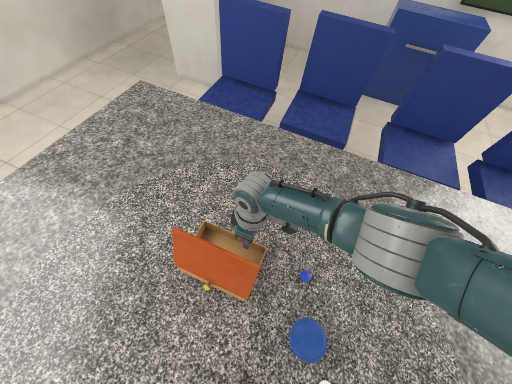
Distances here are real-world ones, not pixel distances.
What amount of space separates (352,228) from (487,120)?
3.719 m

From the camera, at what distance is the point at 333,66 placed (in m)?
1.488

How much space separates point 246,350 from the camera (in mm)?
577

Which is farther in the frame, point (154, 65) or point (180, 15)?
point (154, 65)

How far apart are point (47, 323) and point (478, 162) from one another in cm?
224.9

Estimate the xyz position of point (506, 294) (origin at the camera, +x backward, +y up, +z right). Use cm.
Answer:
(-12.7, -5.9, 14.4)

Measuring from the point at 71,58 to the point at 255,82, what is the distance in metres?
2.377

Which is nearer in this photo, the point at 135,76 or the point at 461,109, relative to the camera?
the point at 461,109

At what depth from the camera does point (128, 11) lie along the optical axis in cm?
294.0

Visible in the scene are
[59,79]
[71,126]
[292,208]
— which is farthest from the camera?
[59,79]

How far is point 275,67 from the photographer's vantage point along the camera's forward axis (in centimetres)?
152.3

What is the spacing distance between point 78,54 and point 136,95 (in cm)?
236.1

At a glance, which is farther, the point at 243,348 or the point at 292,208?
the point at 243,348

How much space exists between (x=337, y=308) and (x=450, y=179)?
1246 millimetres

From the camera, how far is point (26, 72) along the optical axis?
7.251 feet

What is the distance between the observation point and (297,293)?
664mm

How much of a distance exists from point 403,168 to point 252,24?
1.291 meters

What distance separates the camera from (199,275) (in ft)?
1.986

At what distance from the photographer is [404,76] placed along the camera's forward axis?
2.426 meters

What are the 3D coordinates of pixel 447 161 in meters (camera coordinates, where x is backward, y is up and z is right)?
(-1.434, 0.197, 1.239)

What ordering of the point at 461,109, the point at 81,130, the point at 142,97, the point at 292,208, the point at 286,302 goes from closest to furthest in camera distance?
1. the point at 292,208
2. the point at 286,302
3. the point at 81,130
4. the point at 142,97
5. the point at 461,109

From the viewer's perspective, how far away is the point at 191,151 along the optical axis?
937 millimetres

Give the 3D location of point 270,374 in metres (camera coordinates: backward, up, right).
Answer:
(-0.555, -0.457, 0.036)
